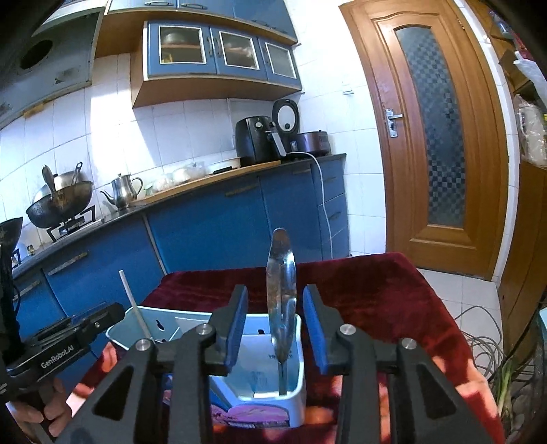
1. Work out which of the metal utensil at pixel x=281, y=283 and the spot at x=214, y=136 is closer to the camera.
metal utensil at pixel x=281, y=283
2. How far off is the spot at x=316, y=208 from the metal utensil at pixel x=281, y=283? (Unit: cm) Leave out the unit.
104.9
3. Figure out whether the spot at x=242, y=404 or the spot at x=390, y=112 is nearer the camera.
spot at x=242, y=404
